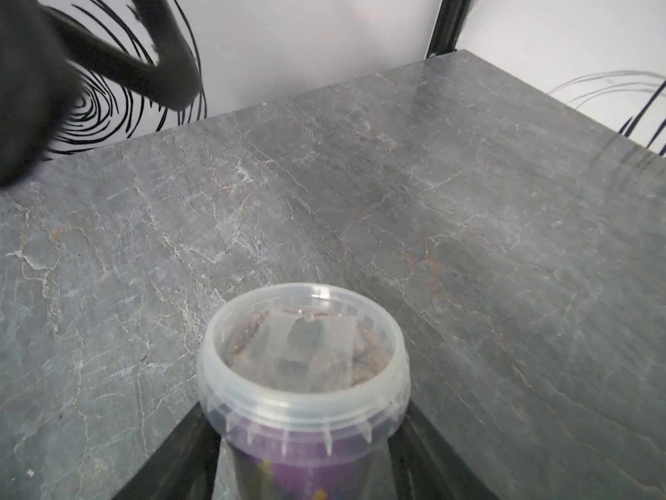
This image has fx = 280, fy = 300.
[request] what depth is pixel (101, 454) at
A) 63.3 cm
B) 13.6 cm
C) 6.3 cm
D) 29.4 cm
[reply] B
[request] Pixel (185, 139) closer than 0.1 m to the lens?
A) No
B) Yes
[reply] A
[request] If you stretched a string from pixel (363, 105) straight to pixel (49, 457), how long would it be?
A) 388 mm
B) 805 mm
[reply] A
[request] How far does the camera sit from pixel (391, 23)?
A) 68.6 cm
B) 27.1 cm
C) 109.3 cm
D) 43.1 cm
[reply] D
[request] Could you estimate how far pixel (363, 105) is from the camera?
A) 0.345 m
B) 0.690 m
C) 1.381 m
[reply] A
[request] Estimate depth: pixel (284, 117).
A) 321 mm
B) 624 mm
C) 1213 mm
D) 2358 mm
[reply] A
